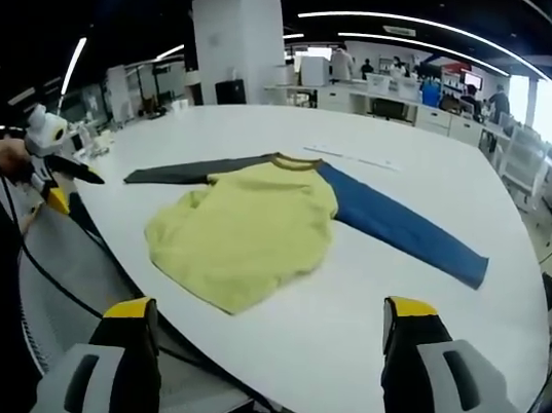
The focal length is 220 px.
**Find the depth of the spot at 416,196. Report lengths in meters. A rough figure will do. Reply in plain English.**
From where the picture was taken, the spot at 416,196 is about 0.42m away.

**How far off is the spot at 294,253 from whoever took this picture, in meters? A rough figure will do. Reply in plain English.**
Relative to the camera, the spot at 294,253 sits at a depth of 0.31m.

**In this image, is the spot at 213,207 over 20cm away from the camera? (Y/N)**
Y

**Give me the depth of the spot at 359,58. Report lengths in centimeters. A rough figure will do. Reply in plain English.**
Seen from the camera, the spot at 359,58 lies at a depth of 500cm.

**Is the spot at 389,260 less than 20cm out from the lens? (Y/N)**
N

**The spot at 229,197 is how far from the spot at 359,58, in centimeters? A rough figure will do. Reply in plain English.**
In the real scene, the spot at 359,58 and the spot at 229,197 are separated by 683cm, point to point.

